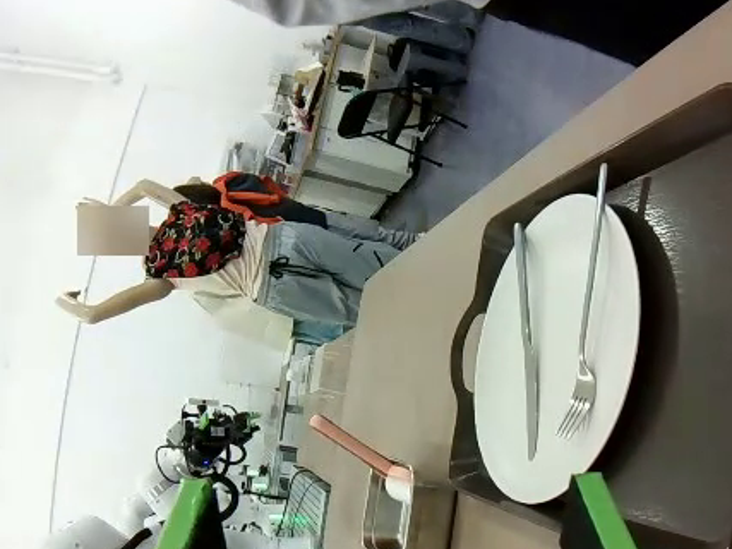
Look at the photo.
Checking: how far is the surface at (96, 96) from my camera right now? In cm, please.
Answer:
416.5 centimetres
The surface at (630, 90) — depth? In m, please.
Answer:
0.488 metres
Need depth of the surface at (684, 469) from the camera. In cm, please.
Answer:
32.7 centimetres
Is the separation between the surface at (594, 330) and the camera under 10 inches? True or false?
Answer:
false
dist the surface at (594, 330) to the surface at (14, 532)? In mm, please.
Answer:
4515 millimetres
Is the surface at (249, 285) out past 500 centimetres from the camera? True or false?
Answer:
false
